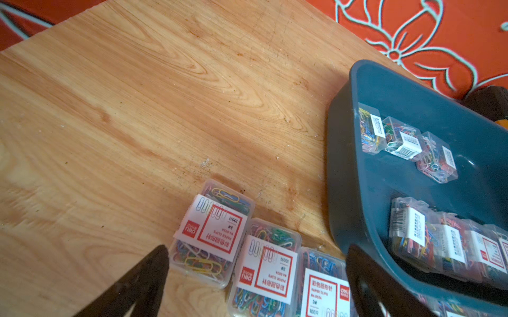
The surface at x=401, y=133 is 2.7 centimeters above the table.
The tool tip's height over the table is 8.2 centimeters.
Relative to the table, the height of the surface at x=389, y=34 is 2.4 centimeters.
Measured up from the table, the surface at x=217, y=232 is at 2.6 centimeters.
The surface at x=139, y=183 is 0.0 centimeters above the table.
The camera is 18.5 centimeters above the table.
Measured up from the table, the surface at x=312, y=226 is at 0.0 centimeters.
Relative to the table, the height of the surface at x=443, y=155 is 2.6 centimeters.
